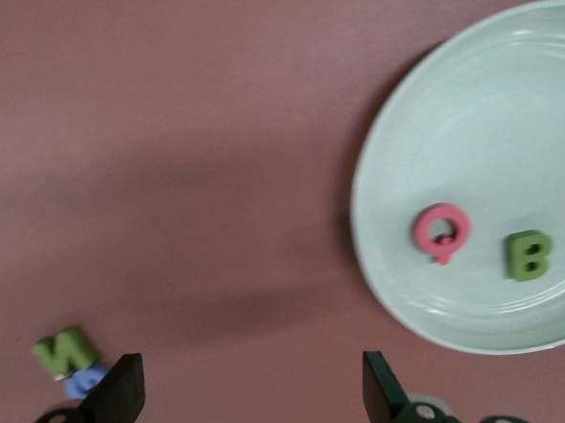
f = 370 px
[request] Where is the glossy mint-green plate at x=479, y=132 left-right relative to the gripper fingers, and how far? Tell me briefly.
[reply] Something like 12.9 centimeters to the right.
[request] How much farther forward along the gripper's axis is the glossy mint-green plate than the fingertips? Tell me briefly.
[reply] 6.2 centimeters.
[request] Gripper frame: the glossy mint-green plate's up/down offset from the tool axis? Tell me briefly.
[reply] 10.6 centimeters up.
